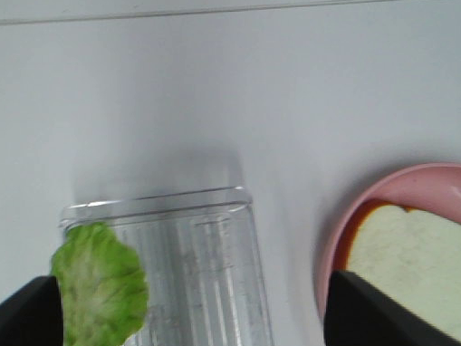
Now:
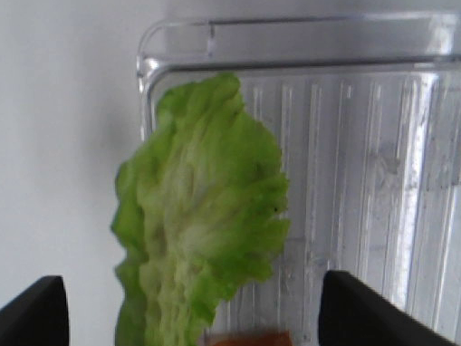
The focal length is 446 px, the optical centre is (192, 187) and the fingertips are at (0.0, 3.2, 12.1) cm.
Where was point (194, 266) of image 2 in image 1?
[98, 321]
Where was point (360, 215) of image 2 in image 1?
[184, 288]
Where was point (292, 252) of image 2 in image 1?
[153, 314]
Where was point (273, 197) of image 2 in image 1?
[137, 282]
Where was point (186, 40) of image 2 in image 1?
[79, 211]
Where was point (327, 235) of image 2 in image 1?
[171, 302]
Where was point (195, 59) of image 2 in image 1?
[85, 218]
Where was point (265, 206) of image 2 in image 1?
[134, 288]
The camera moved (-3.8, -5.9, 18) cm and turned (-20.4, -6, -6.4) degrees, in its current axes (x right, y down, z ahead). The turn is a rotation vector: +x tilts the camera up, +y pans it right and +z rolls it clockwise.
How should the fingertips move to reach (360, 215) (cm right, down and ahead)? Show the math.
In image 1: (184, 288)
Lens distortion: small
Without the rotation = (184, 288) rotated by (20.4, 6, 6.4) degrees = (229, 129)
Shift in x = 229 - 360 = -131 px
Pixels from centre = 229 - 192 = 37 px
Depth = (focal length × move right - pixels from centre × move ahead) / shift = (446 × (-3.8) - 37 × 18) / (-131) = (-1694.8 - 666) / (-131) = -2360.8 / (-131) = 18.0 cm
Right of the camera = (x - centre x) × depth / focal length = (360 - 192) × 18.0 / 446 = 6.8 cm
Down from the camera = (y - centre y) × depth / focal length = (215 - 187) × 18.0 / 446 = 1.1 cm
From the fingertips = (right, down, depth) - fingertips = (6.8, 1.1, 18.0) - (0.0, 3.2, 12.1) = (6.8, -2.1, 5.9) cm
If I closed now, would that point be between the fingertips? no
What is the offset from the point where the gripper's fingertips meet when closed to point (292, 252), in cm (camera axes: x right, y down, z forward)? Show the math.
In image 1: (153, 314)
Lens distortion: small
Without the rotation = (153, 314) rotated by (20.4, 6, 6.4) degrees = (196, 150)
Shift in y = 150 - 252 = -102 px
Pixels from centre = 150 - 187 = -37 px
Depth = (focal length × move down - pixels from centre × move ahead) / shift = (446 × (-5.9) - (-37) × 18) / (-102) = (-2631.4 - (-666)) / (-102) = -1965.4 / (-102) = 19.3 cm
Right of the camera = (x - centre x) × depth / focal length = (292 - 192) × 19.3 / 446 = 4.3 cm
Down from the camera = (y - centre y) × depth / focal length = (252 - 187) × 19.3 / 446 = 2.8 cm
From the fingertips = (right, down, depth) - fingertips = (4.3, 2.8, 19.3) - (0.0, 3.2, 12.1) = (4.3, -0.4, 7.2) cm
If I closed now, would that point be between the fingertips? no
